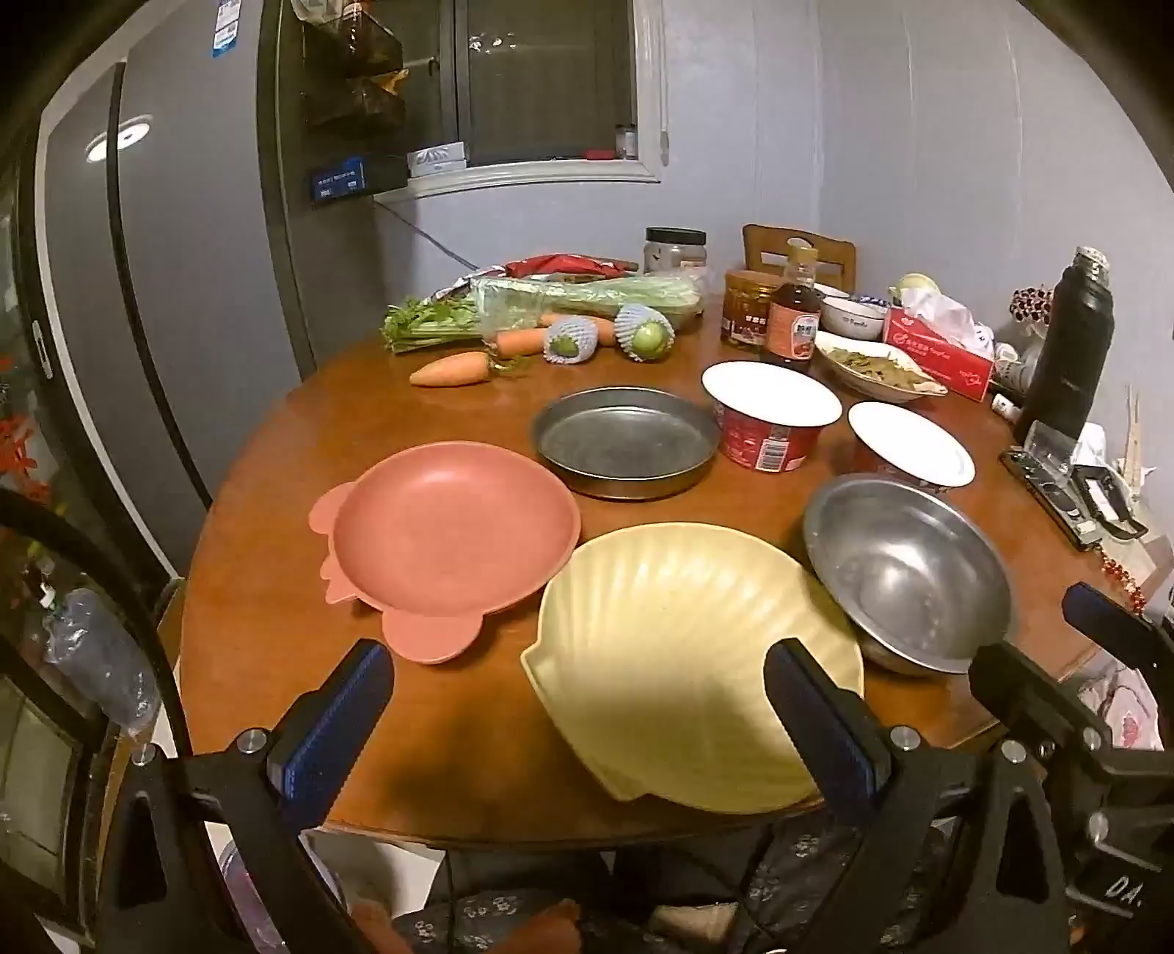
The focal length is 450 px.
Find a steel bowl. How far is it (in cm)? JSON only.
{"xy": [613, 442], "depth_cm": 35.4}
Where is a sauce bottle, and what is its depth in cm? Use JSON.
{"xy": [792, 323], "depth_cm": 42.8}
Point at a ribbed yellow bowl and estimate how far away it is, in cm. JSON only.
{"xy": [658, 624], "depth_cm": 20.8}
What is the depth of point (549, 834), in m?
0.138
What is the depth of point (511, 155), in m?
1.115
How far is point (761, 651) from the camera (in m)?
0.190
